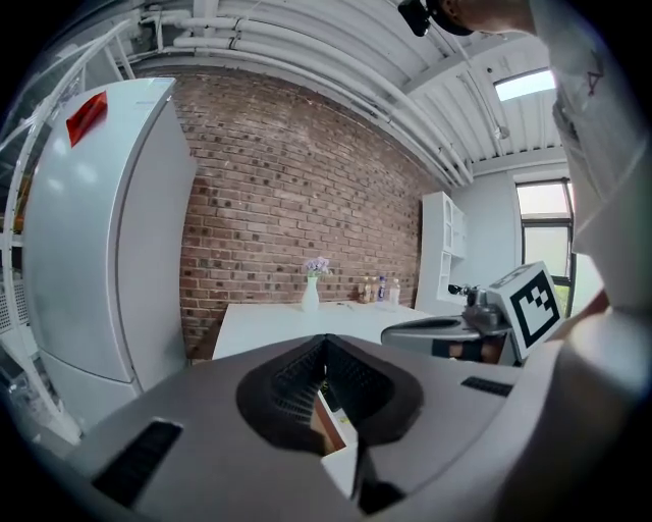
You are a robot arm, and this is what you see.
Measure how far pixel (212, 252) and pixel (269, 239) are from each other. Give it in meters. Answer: 0.341
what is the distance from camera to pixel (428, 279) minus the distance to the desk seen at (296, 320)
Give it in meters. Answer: 0.764
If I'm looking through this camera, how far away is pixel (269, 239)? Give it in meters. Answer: 0.903
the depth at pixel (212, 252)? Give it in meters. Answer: 0.748
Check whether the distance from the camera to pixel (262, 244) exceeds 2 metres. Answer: No.
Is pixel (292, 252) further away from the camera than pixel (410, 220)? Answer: No.
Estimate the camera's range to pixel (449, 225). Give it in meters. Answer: 1.475
